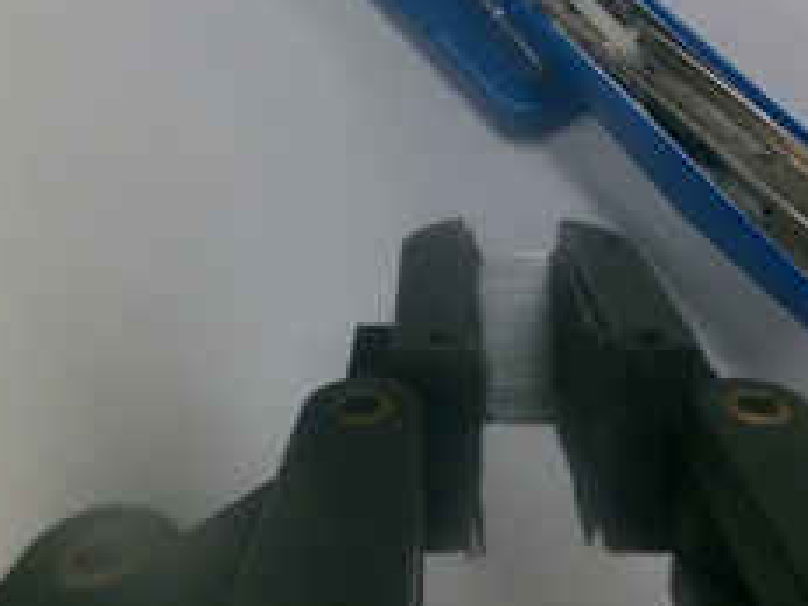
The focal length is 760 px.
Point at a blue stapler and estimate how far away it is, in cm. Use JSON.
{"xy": [522, 8], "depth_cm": 17.8}
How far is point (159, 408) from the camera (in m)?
0.172
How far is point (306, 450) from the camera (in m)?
0.064
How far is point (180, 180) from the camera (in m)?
0.202
